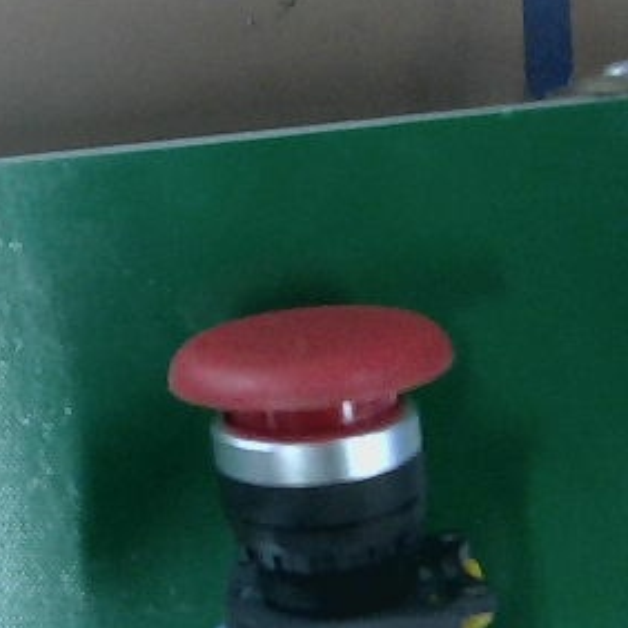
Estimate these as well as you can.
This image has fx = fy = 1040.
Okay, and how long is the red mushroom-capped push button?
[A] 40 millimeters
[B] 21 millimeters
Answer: [A] 40 millimeters
